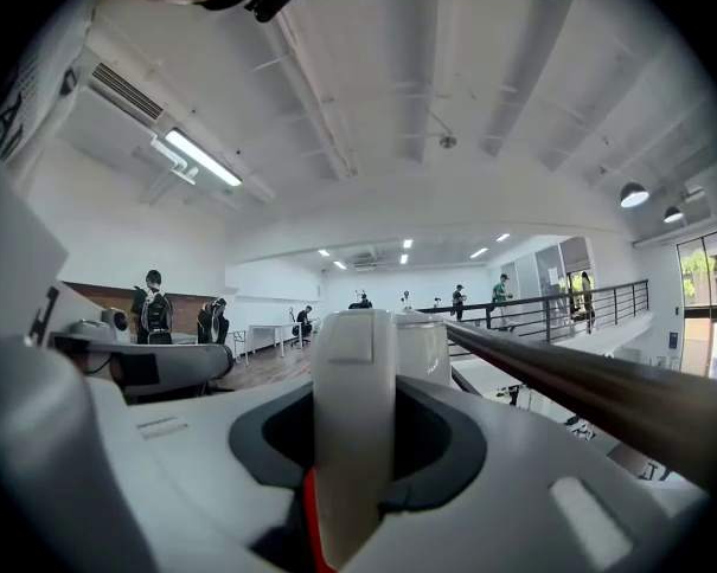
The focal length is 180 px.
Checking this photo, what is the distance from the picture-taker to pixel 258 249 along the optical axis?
2.954 metres

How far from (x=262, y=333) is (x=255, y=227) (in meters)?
2.445

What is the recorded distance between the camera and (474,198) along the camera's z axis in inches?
92.29

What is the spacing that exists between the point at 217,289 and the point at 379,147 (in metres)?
3.734

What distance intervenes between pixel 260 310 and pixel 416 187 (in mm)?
4152

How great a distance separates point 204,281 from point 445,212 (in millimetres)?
4198

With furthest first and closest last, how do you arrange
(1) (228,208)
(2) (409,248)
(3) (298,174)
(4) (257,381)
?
(2) (409,248), (1) (228,208), (3) (298,174), (4) (257,381)

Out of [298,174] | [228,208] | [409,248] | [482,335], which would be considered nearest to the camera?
[482,335]

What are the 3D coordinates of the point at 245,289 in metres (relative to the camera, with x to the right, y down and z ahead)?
(-2.472, 0.061, 3.523)

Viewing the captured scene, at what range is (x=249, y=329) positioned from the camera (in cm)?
347.8

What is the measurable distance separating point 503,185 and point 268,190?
3.994 metres

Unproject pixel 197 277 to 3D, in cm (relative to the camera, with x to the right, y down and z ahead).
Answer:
(-280.1, -16.2, 246.6)

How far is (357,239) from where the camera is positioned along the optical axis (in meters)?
2.617

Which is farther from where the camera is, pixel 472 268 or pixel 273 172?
pixel 472 268

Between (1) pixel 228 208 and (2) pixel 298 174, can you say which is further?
(1) pixel 228 208

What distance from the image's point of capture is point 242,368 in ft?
8.288

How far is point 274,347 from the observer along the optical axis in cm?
411.8

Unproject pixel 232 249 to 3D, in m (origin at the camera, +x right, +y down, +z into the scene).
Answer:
(-2.490, -0.745, 3.063)

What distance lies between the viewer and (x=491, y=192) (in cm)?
229.2

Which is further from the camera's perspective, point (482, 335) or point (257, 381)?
point (257, 381)

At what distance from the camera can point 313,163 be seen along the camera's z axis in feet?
7.833

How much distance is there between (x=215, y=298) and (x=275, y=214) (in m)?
1.940

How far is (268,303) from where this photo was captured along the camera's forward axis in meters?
4.223
